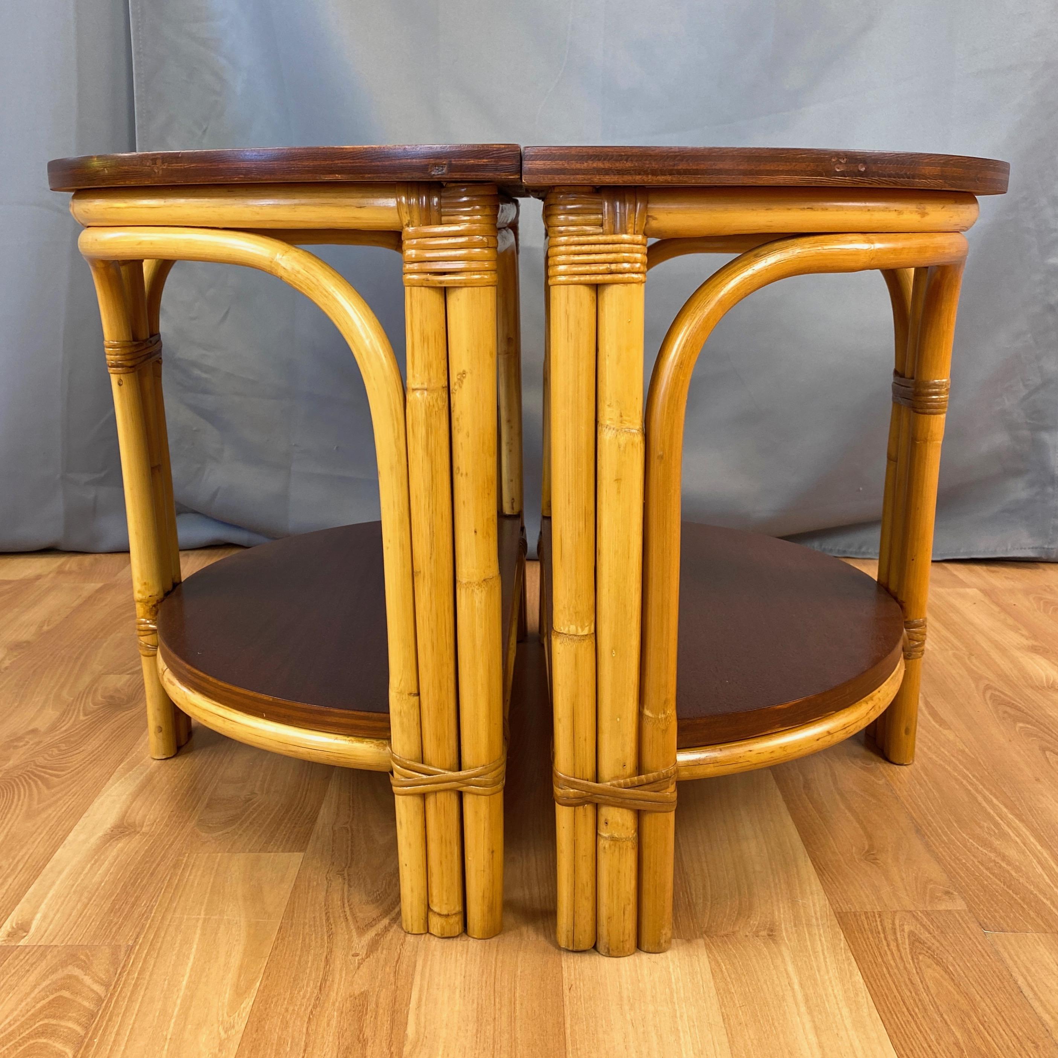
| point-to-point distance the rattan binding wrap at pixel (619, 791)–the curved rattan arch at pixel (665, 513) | 7.9 in |
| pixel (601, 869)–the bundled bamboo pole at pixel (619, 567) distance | 8.9 in |
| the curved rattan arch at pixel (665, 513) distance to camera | 42.4 in |
